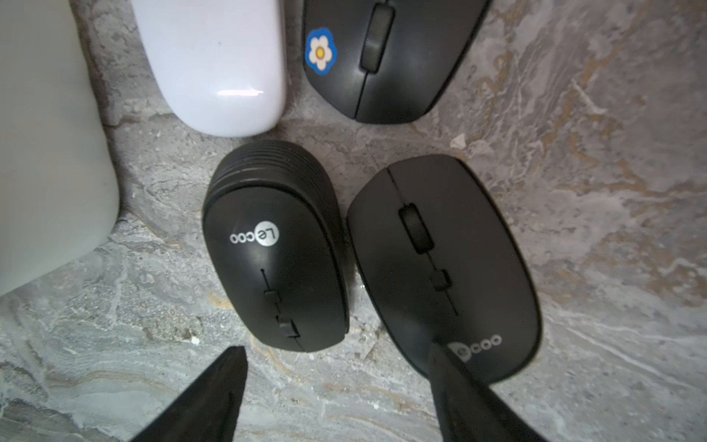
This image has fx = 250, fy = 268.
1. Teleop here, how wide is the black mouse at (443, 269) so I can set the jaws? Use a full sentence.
Side to side, the width of the black mouse at (443, 269) is about 56 mm.
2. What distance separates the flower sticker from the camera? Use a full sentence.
From where the picture was taken, the flower sticker is about 87 mm away.
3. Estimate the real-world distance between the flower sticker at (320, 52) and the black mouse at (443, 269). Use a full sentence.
As the crow flies, the flower sticker at (320, 52) to the black mouse at (443, 269) is 85 mm.
